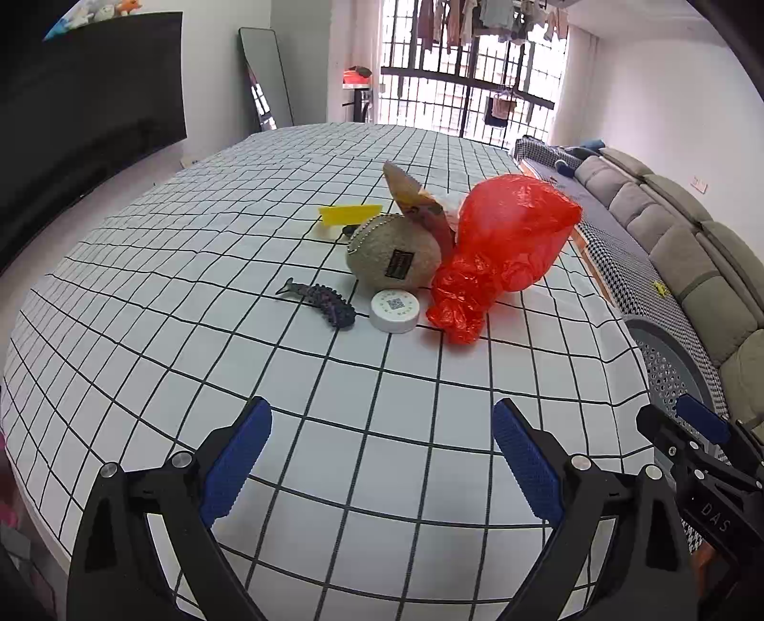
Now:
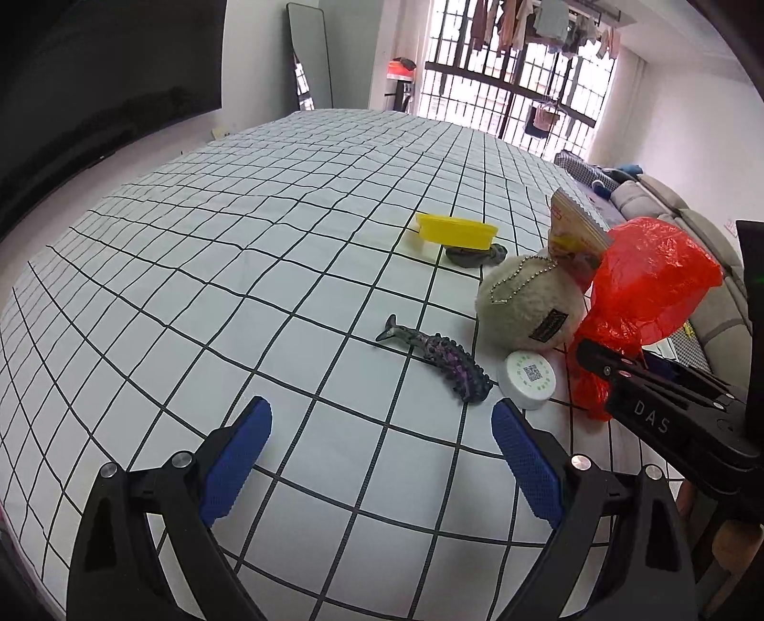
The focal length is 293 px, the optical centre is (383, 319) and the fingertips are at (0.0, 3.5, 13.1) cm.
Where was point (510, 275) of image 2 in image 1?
[359, 232]
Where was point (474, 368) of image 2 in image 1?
[342, 303]
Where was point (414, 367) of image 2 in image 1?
[302, 310]
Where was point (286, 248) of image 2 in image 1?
[226, 247]
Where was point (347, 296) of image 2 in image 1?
[264, 272]
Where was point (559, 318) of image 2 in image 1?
[405, 257]
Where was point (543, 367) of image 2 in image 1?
[407, 299]
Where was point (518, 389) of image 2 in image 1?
[378, 315]
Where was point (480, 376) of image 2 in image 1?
[345, 308]
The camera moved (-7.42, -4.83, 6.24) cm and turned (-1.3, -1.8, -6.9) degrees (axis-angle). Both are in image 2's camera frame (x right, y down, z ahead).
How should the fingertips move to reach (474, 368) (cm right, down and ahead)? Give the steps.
Same point in image 1: (342, 303)
Lens distortion: small
With the camera's turn undone = (342, 303) rotated by (1.3, 1.8, 6.9) degrees = (354, 292)
Parallax in x = 354 - 474 = -120 px
Pixels from centre = 354 - 383 = -29 px
Depth = (focal length * move right - pixels from centre * move ahead) / parallax = (293 * (-7.42) - (-29) * 6.24) / (-120) = (-2174.06 - (-180.96)) / (-120) = -1993.1 / (-120) = 16.6 cm
Right of the camera ≈ 5.4 cm
Down from the camera ≈ 2.9 cm
Offset = (right, down, depth) - fingertips = (5.4, 2.9, 16.6) - (0.0, 3.5, 13.1) = (5.4, -0.6, 3.5) cm
Would the fingertips close on that exact spot? no
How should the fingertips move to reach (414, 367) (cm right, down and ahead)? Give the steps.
Same point in image 1: (302, 310)
Lens distortion: small
With the camera's turn undone = (302, 310) rotated by (1.3, 1.8, 6.9) degrees = (314, 294)
Parallax in x = 314 - 414 = -100 px
Pixels from centre = 314 - 383 = -69 px
Depth = (focal length * move right - pixels from centre * move ahead) / parallax = (293 * (-7.42) - (-69) * 6.24) / (-100) = (-2174.06 - (-430.56)) / (-100) = -1743.5 / (-100) = 17.4 cm
Right of the camera = (x - centre x) * depth / focal length = (414 - 383) * 17.4 / 293 = 1.8 cm
Down from the camera = (y - centre y) * depth / focal length = (367 - 319) * 17.4 / 293 = 2.9 cm
Offset = (right, down, depth) - fingertips = (1.8, 2.9, 17.4) - (0.0, 3.5, 13.1) = (1.8, -0.6, 4.3) cm
Would the fingertips close on that exact spot? no
